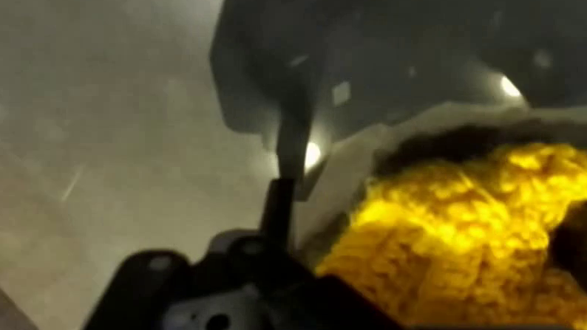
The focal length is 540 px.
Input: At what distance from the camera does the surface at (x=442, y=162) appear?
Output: 151 millimetres
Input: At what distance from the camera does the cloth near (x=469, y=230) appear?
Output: 133 millimetres
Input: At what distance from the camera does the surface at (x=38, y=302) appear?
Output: 229 millimetres
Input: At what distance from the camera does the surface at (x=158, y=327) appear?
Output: 97 millimetres
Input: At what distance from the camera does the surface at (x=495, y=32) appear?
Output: 131 millimetres
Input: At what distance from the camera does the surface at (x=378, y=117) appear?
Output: 153 millimetres
